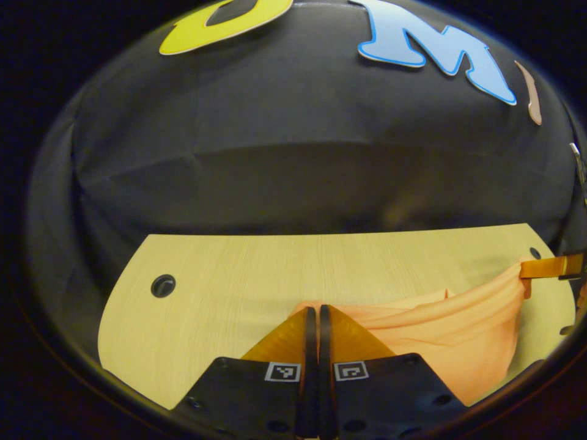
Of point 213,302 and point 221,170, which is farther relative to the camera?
point 221,170

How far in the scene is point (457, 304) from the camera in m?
0.186

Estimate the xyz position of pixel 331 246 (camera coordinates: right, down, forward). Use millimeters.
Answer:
(75, 60, 377)

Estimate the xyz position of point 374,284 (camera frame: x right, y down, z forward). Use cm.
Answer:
(13.1, 12.1, 28.5)

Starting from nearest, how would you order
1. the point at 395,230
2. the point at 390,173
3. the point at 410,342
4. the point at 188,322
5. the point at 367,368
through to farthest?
the point at 367,368 → the point at 410,342 → the point at 188,322 → the point at 390,173 → the point at 395,230

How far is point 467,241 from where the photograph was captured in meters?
0.333

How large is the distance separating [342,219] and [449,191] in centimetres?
27.6

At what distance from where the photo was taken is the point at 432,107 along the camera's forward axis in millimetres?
244

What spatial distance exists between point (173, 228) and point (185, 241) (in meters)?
0.074

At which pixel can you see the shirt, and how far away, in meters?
(450,321), 0.174 meters

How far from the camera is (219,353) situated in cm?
19.7

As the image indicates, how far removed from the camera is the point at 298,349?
8.5cm

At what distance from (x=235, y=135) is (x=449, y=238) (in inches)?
20.63

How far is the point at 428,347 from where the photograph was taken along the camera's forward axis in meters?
0.154

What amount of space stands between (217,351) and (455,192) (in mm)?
591

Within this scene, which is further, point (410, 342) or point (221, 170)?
point (221, 170)

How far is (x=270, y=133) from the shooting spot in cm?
31.3

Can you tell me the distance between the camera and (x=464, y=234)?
1.159ft
